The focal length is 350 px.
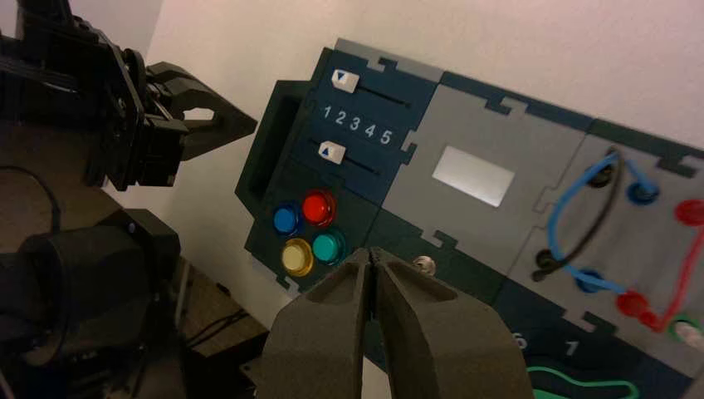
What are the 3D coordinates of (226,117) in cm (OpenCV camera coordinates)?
(-9.7, -6.2, 27.7)

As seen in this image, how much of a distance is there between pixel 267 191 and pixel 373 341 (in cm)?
16.4

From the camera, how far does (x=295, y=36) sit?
43.1 centimetres

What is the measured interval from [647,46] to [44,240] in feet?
1.65

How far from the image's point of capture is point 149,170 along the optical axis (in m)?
0.19

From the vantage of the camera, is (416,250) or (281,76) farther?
(281,76)

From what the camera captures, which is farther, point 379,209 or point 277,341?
point 379,209

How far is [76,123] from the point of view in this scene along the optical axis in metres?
0.21

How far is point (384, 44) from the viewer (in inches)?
11.56

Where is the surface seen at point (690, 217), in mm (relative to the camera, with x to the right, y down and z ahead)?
(184, 11, 189)

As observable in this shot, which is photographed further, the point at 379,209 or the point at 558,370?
the point at 379,209

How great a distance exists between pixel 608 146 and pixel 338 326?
213mm

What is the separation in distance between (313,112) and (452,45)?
12.7 cm

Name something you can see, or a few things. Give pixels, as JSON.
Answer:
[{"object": "switch", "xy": [423, 264]}]

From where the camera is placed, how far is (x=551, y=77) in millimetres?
230

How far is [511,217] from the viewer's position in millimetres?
234

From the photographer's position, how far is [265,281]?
434 millimetres

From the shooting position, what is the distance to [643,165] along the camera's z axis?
7.88 inches
